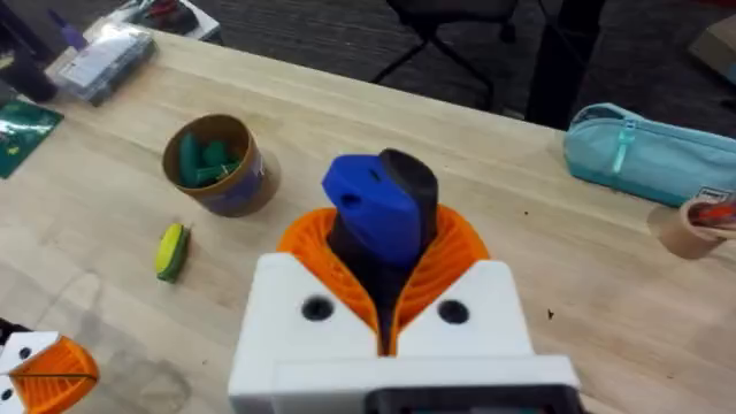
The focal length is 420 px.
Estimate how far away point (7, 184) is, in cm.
80.6
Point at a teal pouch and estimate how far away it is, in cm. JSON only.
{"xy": [644, 150], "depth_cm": 54.4}
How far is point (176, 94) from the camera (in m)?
0.88
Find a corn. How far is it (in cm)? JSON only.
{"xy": [173, 250], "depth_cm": 63.6}
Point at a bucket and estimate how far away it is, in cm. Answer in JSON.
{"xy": [216, 163], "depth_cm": 67.8}
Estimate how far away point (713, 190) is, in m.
0.52
